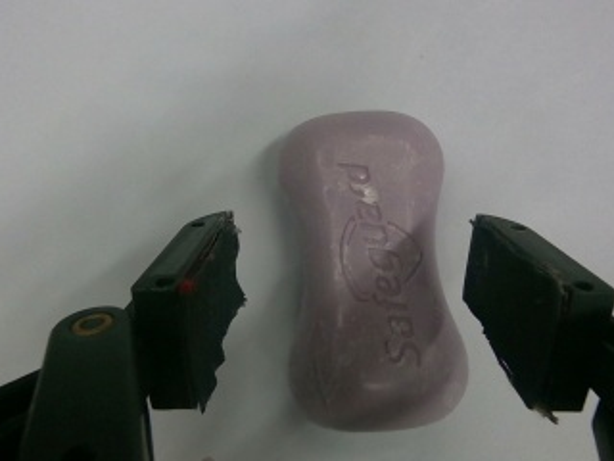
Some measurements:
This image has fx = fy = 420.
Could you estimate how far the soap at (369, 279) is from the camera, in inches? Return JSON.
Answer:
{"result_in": 4.4}
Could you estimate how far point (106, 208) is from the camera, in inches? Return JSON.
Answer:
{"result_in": 5.9}
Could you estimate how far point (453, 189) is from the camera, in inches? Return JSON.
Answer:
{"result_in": 5.8}
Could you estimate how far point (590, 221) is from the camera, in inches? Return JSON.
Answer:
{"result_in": 5.7}
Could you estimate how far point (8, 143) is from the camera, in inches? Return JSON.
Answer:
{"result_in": 6.0}
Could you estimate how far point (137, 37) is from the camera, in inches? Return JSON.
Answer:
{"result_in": 6.3}
